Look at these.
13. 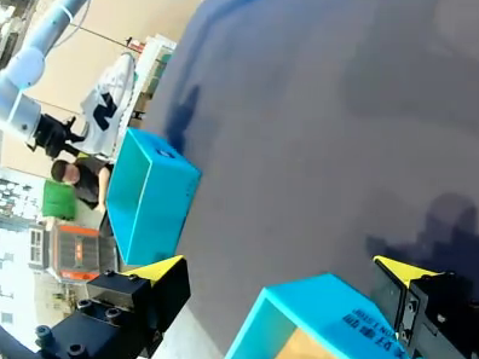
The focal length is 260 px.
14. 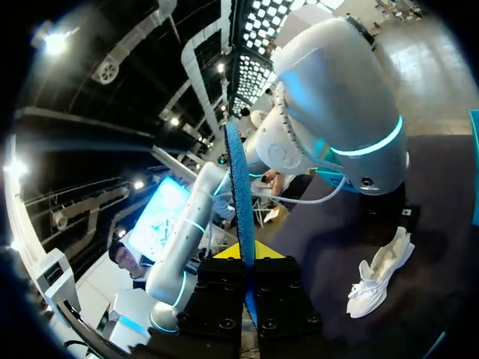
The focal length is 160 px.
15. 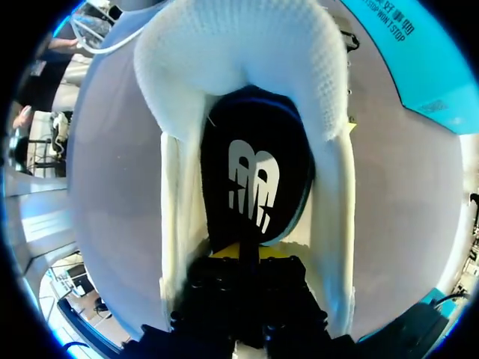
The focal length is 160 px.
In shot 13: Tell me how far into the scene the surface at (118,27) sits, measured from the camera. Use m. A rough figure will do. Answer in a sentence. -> Its depth is about 1.79m.
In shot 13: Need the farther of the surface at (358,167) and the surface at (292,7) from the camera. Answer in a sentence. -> The farther one is the surface at (292,7).
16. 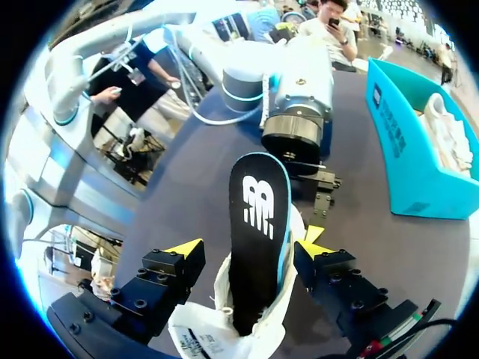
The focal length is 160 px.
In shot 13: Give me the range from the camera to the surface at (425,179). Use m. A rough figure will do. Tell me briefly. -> 0.27m or so.
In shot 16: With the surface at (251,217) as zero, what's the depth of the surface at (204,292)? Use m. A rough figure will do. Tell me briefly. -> 0.09m, approximately.
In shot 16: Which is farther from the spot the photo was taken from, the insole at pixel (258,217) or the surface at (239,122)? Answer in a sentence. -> The surface at (239,122) lies farther out.
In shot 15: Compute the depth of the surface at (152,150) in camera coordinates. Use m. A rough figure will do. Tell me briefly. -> Maybe 0.14m.
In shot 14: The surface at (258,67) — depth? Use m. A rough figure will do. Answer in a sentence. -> The surface at (258,67) sits about 6.12m away.
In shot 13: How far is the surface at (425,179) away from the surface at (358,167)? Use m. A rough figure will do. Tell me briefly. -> About 0.10m apart.
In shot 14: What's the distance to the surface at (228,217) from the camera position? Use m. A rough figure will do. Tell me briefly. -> Roughly 3.44m.
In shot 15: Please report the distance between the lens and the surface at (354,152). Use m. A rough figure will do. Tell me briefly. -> Depth: 0.12m.
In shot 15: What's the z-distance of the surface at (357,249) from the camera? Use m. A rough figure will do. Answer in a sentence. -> The camera is 0.13m from the surface at (357,249).
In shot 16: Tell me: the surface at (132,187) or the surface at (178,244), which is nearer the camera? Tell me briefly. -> The surface at (178,244), it seems.
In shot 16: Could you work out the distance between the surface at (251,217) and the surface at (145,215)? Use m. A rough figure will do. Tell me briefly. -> Straight line: 0.39m.
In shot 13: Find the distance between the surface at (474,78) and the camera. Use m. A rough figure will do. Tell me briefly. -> About 0.22m.
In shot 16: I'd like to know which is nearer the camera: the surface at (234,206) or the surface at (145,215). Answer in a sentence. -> The surface at (234,206) is nearer the lens.
